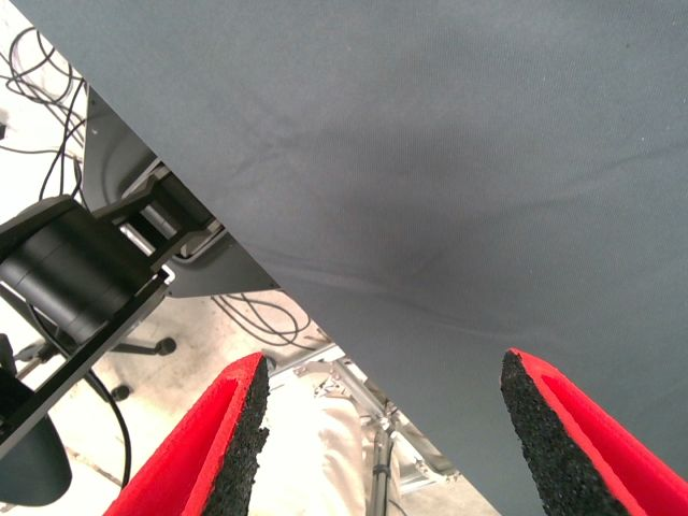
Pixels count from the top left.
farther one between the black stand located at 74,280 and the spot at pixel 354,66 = the black stand located at 74,280
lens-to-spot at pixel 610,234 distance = 9.2 in
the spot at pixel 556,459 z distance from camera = 2.9 in
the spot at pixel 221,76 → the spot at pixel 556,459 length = 8.9 in
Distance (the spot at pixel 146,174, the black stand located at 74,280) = 18.2 in
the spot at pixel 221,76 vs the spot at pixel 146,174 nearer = the spot at pixel 221,76
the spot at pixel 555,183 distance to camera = 8.8 in
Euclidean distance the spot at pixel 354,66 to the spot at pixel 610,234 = 6.7 in
